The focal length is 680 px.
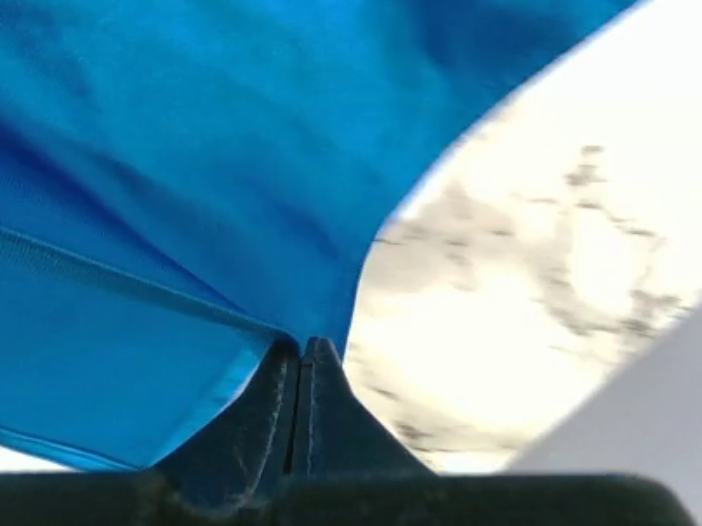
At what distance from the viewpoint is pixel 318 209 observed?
18.9 centimetres

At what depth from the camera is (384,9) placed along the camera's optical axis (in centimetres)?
16.0

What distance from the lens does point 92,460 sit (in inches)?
8.76

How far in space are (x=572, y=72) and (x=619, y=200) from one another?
0.050m

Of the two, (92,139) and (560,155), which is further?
(560,155)

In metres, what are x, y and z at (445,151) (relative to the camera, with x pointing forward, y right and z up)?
(0.187, 0.026, 0.030)

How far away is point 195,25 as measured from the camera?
153 millimetres

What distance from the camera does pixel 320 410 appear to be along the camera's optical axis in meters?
0.100

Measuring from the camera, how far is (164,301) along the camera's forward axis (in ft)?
0.637

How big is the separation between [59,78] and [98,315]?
69mm

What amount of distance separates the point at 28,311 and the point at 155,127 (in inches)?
2.64

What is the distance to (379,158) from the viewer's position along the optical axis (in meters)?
0.183

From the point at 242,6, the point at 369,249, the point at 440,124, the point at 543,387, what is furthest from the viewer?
the point at 543,387

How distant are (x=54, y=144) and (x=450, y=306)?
0.418 feet

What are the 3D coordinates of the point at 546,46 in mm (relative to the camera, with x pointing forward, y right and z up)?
(174, 50, 55)

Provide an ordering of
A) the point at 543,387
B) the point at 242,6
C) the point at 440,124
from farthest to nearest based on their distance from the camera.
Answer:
the point at 543,387, the point at 440,124, the point at 242,6

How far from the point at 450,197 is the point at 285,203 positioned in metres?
0.047

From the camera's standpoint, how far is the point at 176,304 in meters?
0.195

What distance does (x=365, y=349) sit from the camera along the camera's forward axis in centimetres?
22.7

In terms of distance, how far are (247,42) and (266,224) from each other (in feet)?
0.167

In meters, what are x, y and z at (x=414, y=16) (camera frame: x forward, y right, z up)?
(0.163, 0.015, 0.059)

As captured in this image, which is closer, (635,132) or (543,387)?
(635,132)
